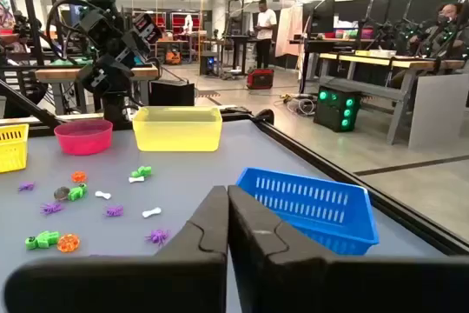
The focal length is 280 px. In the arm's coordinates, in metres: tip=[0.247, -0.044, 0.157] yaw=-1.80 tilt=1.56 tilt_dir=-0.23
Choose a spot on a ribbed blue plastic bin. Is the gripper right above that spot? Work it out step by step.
Ribbed blue plastic bin: pixel (326, 207)
Where the gripper would land: below the image
Gap right in the image: about 0.157 m
Gap up in the image: about 0.220 m
Image right, in the arm's axes = (cos(yaw), sin(yaw)) = (cos(-1.80), sin(-1.80)) = (-0.227, -0.974)
Image up, in the arm's axes = (-sin(yaw), cos(yaw)) = (0.974, -0.227)
Move = gap right * image right + gap up * image up = 0.157 * (-0.227, -0.974) + 0.220 * (0.974, -0.227) = (0.179, -0.203) m
Target = tip + move = (0.247, -0.044) + (0.179, -0.203) = (0.426, -0.247) m
Distance to move = sqrt(0.179^2 + (-0.203)^2) = 0.271 m
Lined up (within 0.02 m)? 0.271 >= 0.02, so no
